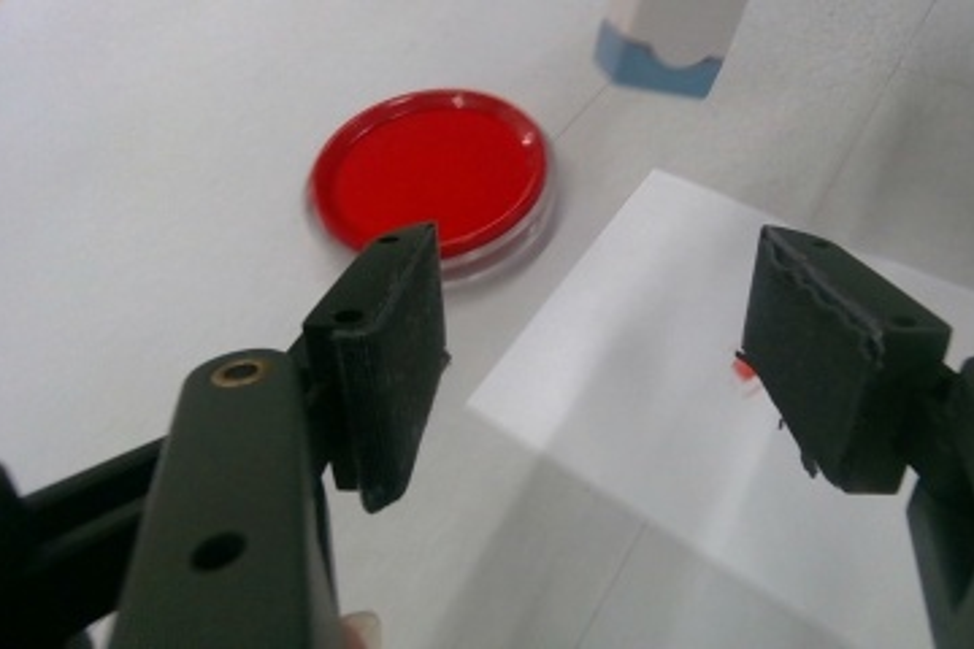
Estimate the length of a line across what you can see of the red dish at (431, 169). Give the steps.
Actual size ≈ 7.7 cm
Edges: (330, 137), (544, 220)
Size in pixels = √((544 - 330)² + (220 - 137)²) = 230 px
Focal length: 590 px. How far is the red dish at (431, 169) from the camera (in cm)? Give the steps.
Distance from the camera = focal length × actual size / size in pixels = 590 × 7.7 / 230 = 19.8 cm
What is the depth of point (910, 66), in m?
0.23
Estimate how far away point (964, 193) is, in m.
0.19
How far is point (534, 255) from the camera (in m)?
0.18
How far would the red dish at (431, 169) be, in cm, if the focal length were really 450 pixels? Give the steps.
Distance from the camera = focal length × actual size / size in pixels = 450 × 7.7 / 230 = 15.1 cm
